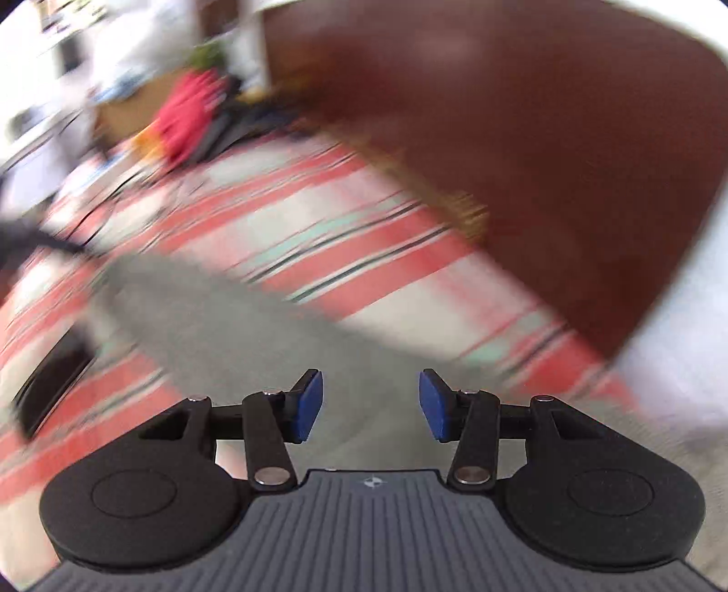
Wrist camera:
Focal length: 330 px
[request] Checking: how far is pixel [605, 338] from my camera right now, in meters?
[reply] around 0.225 meters
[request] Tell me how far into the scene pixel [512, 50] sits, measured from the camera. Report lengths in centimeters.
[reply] around 17.8 centimeters
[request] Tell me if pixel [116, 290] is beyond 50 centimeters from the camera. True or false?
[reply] false
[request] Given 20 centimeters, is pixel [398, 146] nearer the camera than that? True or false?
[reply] false
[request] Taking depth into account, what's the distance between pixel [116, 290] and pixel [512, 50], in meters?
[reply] around 0.439 meters
